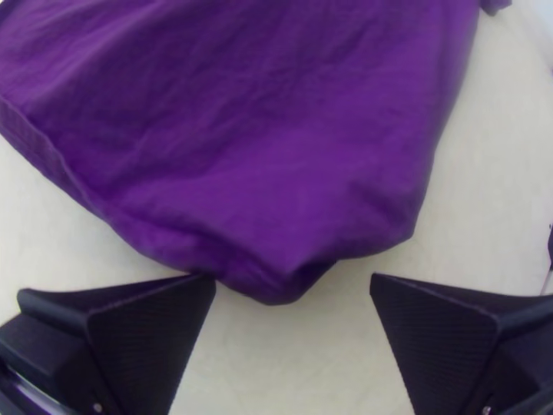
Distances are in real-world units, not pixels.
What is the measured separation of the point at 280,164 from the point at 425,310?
8.8cm

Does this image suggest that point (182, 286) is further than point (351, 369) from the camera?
No

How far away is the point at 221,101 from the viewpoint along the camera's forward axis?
0.392ft

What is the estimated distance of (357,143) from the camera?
0.13m

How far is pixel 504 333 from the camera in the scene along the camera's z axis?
3.4cm

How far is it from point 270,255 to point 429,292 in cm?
6.7

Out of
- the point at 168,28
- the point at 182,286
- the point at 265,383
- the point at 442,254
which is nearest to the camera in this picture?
the point at 182,286

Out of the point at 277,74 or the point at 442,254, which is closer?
the point at 277,74

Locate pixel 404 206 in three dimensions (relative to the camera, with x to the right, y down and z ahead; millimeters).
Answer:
(61, -1, 117)

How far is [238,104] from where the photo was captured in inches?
4.78

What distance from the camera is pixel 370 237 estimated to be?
0.12 metres

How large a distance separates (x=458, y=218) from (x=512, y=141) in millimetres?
128

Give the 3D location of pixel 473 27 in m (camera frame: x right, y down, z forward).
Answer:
(0.193, -0.184, 0.162)

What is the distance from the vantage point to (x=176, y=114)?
116mm

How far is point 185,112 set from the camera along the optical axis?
0.12m

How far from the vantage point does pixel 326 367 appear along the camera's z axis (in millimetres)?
136

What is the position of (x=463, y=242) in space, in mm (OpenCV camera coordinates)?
(136, 25, 157)

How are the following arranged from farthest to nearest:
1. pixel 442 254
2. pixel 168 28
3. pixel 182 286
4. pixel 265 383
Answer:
1. pixel 442 254
2. pixel 265 383
3. pixel 168 28
4. pixel 182 286

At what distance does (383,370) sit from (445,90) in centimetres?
19.3

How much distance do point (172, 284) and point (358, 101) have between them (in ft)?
0.41

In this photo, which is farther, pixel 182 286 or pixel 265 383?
pixel 265 383

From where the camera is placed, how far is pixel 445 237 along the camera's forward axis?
0.15 m

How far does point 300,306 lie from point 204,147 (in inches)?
3.71
